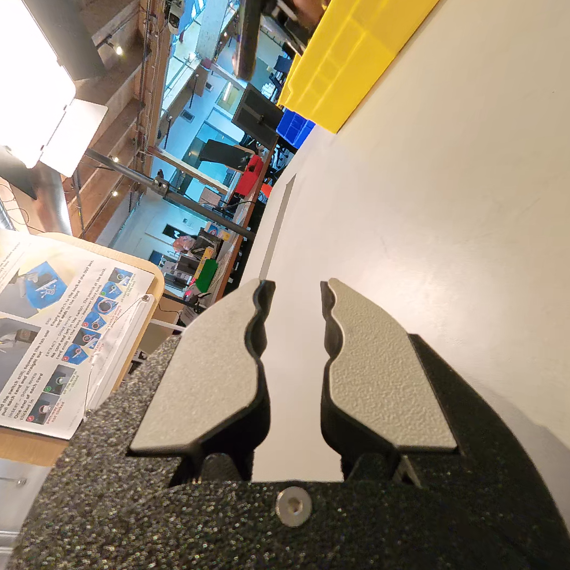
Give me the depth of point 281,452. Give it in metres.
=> 0.235m
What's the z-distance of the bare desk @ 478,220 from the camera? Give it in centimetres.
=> 16.4cm
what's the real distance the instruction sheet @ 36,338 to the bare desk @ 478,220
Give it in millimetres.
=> 579mm
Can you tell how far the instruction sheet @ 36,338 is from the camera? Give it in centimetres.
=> 45.8cm
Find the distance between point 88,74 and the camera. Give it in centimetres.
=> 67.4cm
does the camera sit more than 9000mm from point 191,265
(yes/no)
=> no
